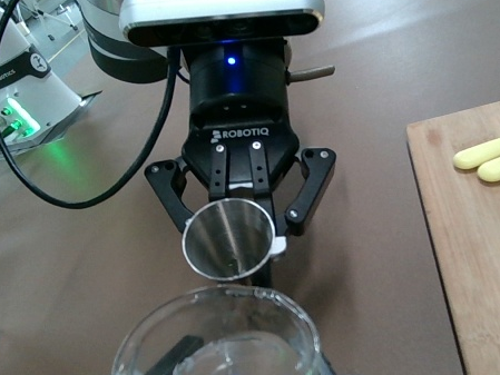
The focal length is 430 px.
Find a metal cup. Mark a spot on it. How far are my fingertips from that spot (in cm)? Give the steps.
Where the fingertips would meet: at (249, 355), depth ≈ 16.4 cm
Metal cup: at (229, 240), depth ≈ 24.3 cm
Forward = object depth − fingertip depth = 24.3 − 16.4 = 7.9 cm
Right of the fingertips ≈ -1.6 cm
Down from the fingertips ≈ -3.6 cm
Total distance = √(forward² + right² + down²) = √(7.9² + (-1.6)² + (-3.6)²) = 8.8 cm
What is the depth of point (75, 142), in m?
0.792
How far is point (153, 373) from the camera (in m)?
0.130
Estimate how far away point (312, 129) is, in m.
0.522
